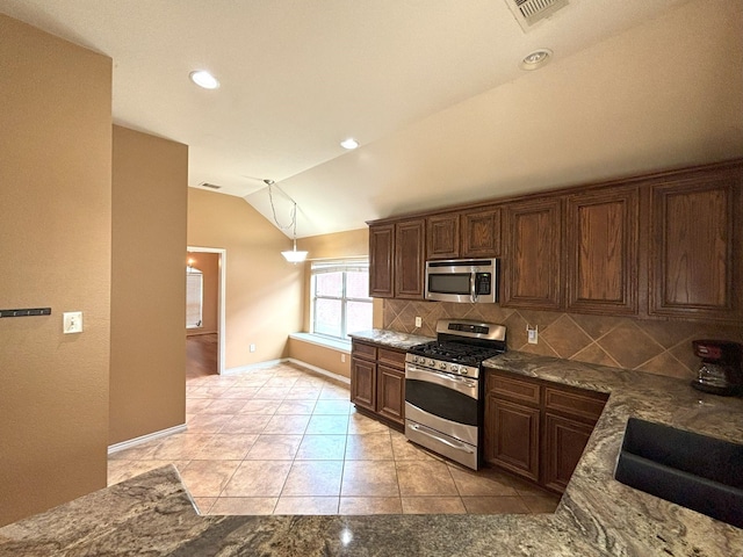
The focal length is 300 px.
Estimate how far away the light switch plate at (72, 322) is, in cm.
181.3
